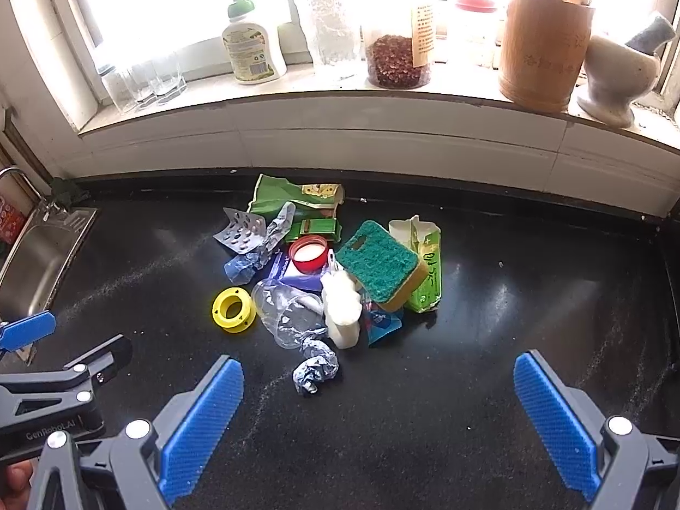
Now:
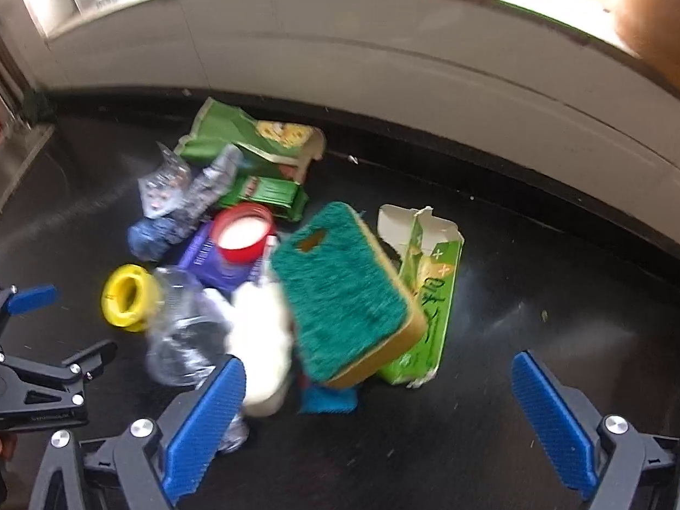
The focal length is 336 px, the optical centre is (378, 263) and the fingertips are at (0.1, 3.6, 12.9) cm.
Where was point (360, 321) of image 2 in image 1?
[396, 269]
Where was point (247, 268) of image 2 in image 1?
[316, 272]
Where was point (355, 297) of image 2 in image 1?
[391, 260]
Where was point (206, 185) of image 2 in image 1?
[276, 229]
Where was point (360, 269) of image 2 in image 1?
[390, 248]
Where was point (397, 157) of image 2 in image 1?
[390, 193]
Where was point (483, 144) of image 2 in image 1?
[440, 174]
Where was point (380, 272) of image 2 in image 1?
[400, 246]
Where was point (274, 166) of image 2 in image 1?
[318, 211]
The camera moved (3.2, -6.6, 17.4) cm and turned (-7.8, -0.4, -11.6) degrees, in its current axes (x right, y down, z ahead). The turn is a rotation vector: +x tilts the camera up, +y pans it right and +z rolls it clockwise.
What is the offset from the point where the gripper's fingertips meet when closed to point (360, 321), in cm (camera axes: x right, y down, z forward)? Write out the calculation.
In image 1: (396, 269)
Lens distortion: small
Corrected for the turn = (396, 269) rotated by (7.8, 0.4, 11.6) degrees = (402, 227)
Shift in y = 227 - 321 = -94 px
Pixels from centre = 227 - 263 = -36 px
Depth = (focal length * move down - pixels from centre * move ahead) / shift = (336 * (-6.6) - (-36) * 17.4) / (-94) = (-2217.6 - (-626.4)) / (-94) = -1591.2 / (-94) = 16.9 cm
Right of the camera = (x - centre x) * depth / focal length = (360 - 378) * 16.9 / 336 = -0.9 cm
Down from the camera = (y - centre y) * depth / focal length = (321 - 263) * 16.9 / 336 = 2.9 cm
Offset = (right, down, depth) - fingertips = (-0.9, 2.9, 16.9) - (0.1, 3.6, 12.9) = (-1.0, -0.7, 4.0) cm
Would the fingertips close on that exact spot? no
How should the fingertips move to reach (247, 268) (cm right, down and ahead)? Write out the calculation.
In image 1: (316, 272)
Lens distortion: too large to triangulate
Estimated depth ~ 25.1 cm
Right of the camera ~ -10.4 cm
Down from the camera ~ 0.3 cm
Offset = (right, down, depth) - fingertips = (-10.4, 0.3, 25.1) - (0.1, 3.6, 12.9) = (-10.5, -3.3, 12.2) cm
Would the fingertips close on that exact spot? no
